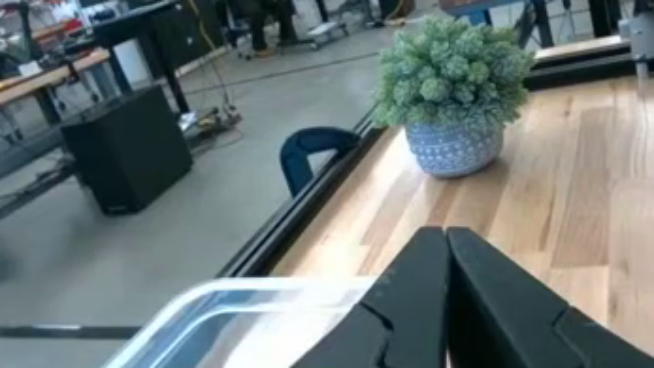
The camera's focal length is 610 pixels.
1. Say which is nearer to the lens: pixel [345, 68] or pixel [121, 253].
Pixel [121, 253].
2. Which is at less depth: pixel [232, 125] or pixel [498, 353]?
Pixel [498, 353] is closer to the camera.
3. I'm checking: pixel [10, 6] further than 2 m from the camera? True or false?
True.
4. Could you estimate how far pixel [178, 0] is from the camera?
Its depth is about 4.5 m.
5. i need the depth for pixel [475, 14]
Maybe 1.7 m.
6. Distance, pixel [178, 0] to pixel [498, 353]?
They're about 4.8 m apart.
